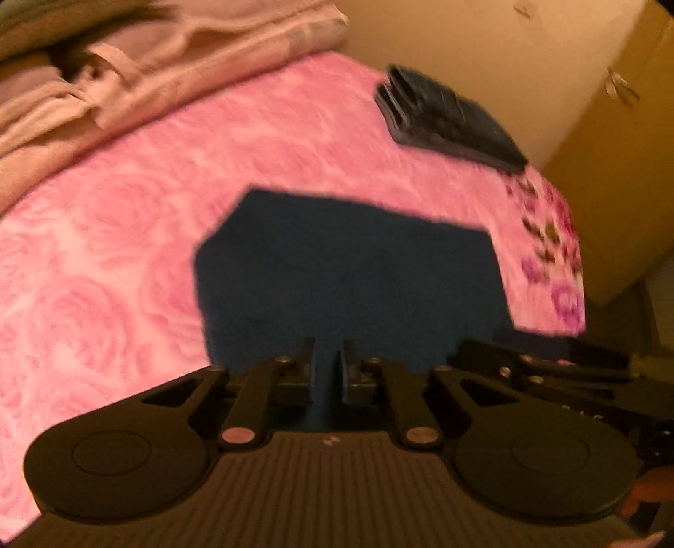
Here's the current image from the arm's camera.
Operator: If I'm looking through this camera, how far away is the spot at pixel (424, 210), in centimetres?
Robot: 41.0 centimetres.
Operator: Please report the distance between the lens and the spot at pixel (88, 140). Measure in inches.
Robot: 11.7 inches.
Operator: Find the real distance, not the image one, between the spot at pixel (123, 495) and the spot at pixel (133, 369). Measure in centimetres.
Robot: 21.2 centimetres.
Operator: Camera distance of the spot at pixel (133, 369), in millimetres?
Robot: 205 millimetres.
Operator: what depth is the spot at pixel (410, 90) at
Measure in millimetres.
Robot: 482 millimetres.
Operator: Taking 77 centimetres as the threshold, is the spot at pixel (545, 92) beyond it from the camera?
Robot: Yes.
